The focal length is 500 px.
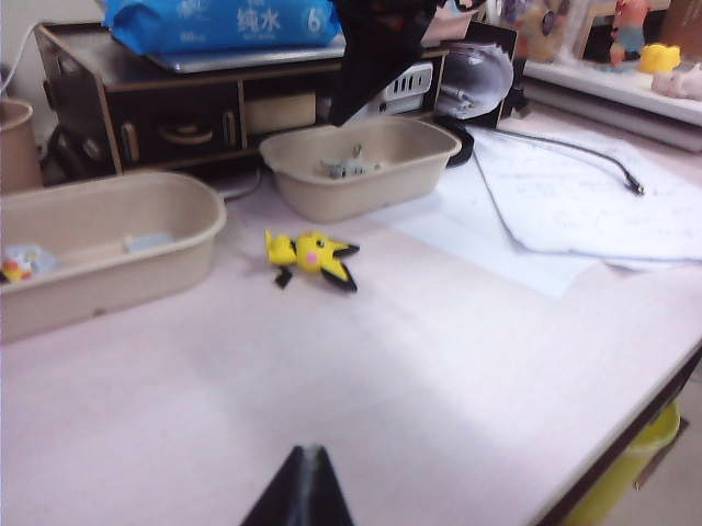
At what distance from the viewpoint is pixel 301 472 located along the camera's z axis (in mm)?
89

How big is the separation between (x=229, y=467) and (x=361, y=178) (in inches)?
9.76

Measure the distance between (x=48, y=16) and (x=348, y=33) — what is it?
0.370 metres

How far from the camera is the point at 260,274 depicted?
1.194ft

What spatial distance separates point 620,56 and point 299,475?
2.754 ft

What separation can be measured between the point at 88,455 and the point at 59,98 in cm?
35.3

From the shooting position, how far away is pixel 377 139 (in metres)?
0.528

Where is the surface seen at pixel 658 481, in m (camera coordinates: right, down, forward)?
(0.636, 0.464, 1.064)

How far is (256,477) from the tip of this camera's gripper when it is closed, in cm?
15.6

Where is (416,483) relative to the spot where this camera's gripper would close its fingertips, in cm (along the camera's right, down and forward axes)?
(3.6, 6.6, 14.0)

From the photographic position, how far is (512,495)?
23.3 cm

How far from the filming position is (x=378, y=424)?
26.1 cm

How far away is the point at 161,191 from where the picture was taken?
0.376m

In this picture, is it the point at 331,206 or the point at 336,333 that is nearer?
the point at 336,333

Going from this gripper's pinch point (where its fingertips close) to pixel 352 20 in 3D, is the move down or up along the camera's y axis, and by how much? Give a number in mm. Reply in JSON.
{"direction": "up", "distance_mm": 190}

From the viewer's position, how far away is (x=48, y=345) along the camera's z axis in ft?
0.960

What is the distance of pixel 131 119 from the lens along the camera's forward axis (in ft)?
1.210

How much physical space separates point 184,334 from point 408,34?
0.749ft

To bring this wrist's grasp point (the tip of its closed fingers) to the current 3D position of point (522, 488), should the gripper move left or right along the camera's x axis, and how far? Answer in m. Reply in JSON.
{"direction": "right", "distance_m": 0.086}

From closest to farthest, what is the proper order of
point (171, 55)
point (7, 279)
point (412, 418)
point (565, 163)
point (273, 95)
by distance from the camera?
1. point (412, 418)
2. point (7, 279)
3. point (171, 55)
4. point (273, 95)
5. point (565, 163)

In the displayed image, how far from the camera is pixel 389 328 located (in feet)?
1.061

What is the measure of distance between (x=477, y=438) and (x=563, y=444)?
44mm

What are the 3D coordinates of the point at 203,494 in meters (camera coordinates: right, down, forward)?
(-0.070, 0.103, 0.224)

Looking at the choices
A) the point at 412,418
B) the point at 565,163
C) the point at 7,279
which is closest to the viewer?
the point at 412,418

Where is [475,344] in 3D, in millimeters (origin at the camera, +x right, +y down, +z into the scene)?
(73, 51, 316)

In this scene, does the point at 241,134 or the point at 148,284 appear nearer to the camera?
the point at 148,284

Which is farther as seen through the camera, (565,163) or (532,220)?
(565,163)
